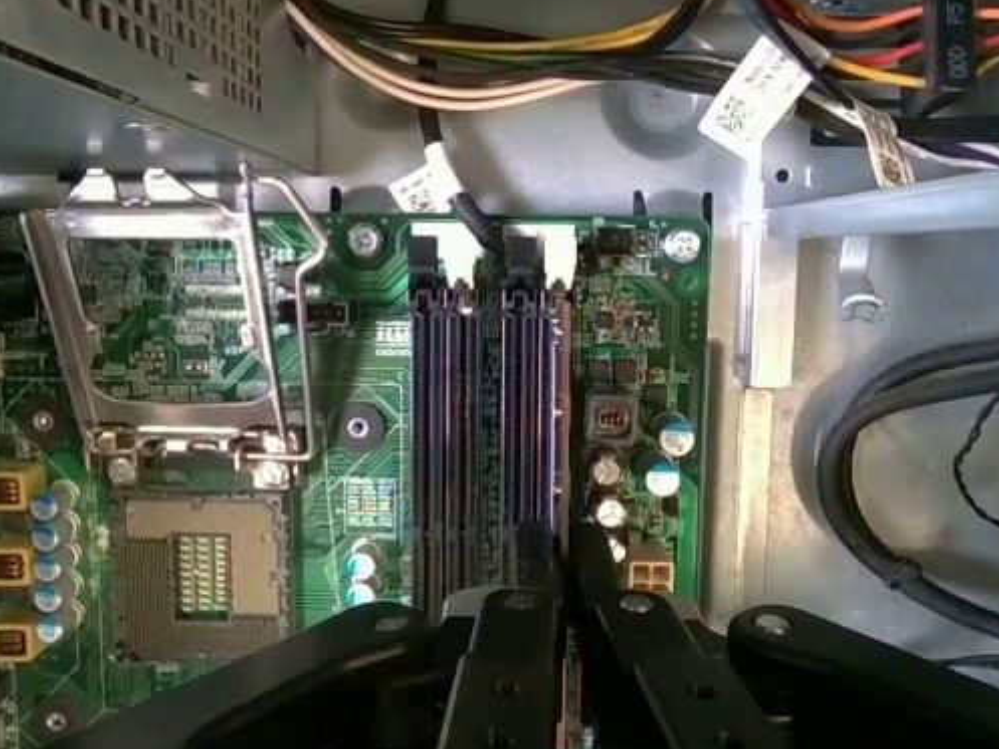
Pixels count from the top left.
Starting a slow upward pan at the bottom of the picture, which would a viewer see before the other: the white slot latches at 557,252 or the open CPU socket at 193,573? the open CPU socket
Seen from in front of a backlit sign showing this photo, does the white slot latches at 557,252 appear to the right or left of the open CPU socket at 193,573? right
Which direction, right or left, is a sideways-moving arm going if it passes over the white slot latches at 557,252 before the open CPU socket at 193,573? left
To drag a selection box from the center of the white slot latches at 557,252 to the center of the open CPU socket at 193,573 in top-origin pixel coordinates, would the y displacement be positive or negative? positive
